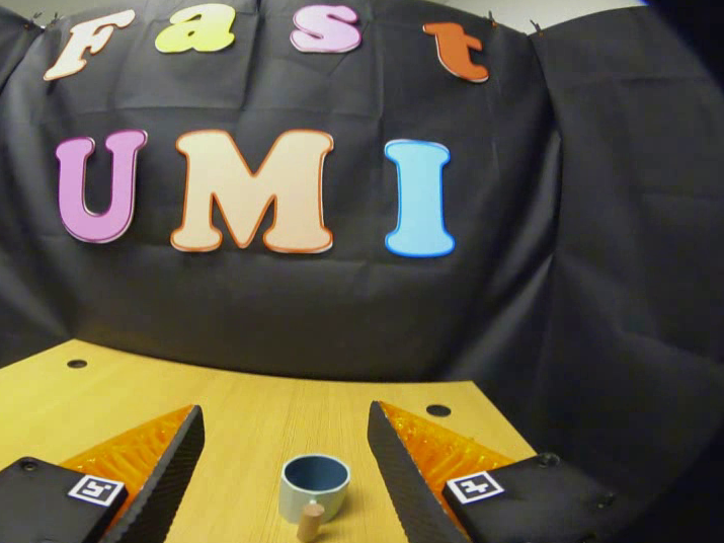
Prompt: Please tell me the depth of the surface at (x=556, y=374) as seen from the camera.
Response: 31.2 in from the camera.

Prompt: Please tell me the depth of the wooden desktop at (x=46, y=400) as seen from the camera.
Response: 14.3 in from the camera.

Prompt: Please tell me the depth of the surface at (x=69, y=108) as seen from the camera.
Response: 18.8 in from the camera.

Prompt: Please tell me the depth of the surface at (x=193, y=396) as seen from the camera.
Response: 22.4 in from the camera.

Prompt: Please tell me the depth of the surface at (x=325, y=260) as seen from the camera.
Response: 29.3 in from the camera.

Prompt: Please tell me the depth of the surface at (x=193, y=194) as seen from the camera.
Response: 25.3 in from the camera.

